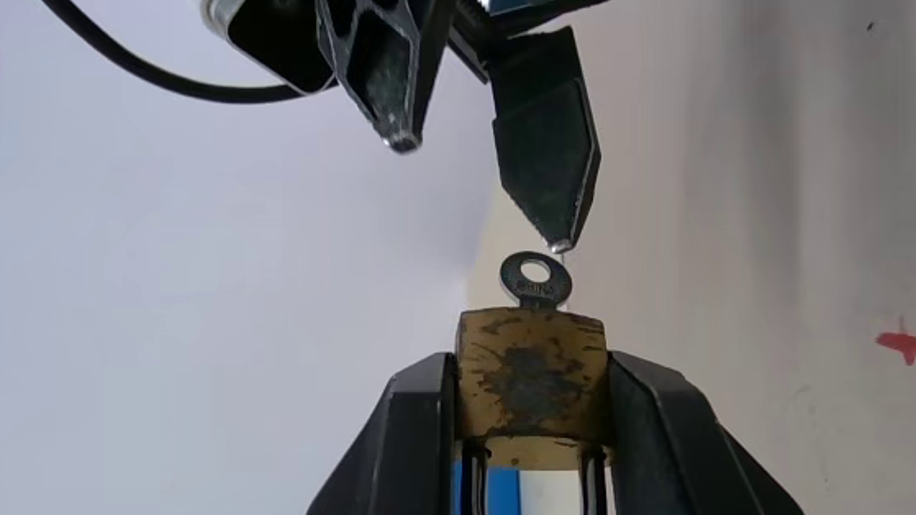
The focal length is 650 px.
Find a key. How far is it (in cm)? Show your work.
Position in the image: (538, 278)
Endpoints: (502, 280), (571, 280)
Size in pixels = 571 - 502 = 69 px
Actual size ≈ 1.2 cm
Distance = focal length * actual size / size in pixels = 650 * 1.2 / 69 = 11.3 cm
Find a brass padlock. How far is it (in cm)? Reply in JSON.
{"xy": [531, 378], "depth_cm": 9.3}
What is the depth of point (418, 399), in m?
0.083
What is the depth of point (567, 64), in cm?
17.4
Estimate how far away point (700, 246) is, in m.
0.239
